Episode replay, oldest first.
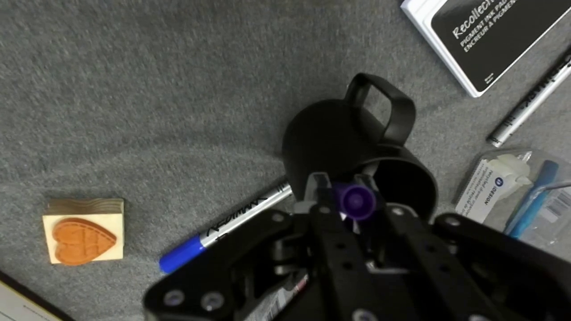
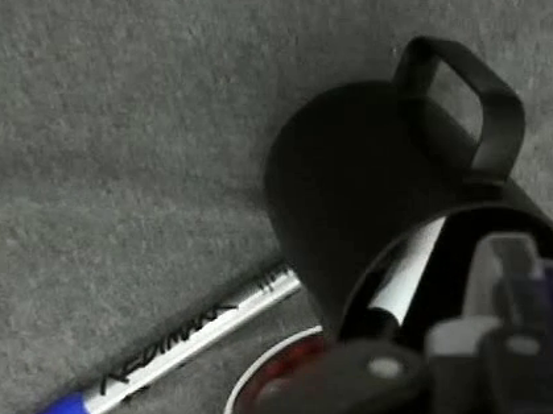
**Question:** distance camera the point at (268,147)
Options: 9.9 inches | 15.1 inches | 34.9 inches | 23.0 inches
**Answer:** 15.1 inches

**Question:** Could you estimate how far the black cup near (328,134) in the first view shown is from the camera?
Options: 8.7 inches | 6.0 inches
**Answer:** 8.7 inches

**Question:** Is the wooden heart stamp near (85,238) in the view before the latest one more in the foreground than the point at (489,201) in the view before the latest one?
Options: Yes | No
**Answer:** Yes

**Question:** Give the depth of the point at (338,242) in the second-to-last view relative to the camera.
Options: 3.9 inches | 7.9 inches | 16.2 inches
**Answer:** 3.9 inches

